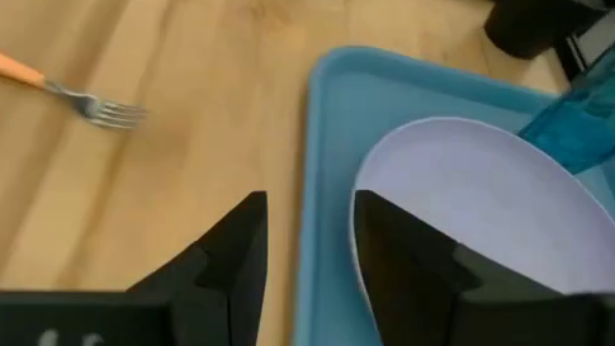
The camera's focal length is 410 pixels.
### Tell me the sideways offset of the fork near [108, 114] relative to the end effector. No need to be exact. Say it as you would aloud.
one hundred forty-one millimetres left

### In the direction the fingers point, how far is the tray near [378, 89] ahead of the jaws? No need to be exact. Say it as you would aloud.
three hundred nine millimetres

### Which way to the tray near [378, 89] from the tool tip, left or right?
right

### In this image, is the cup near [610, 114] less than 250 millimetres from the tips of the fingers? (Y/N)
N

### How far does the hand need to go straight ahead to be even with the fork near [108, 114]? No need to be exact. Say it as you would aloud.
two hundred twenty-one millimetres

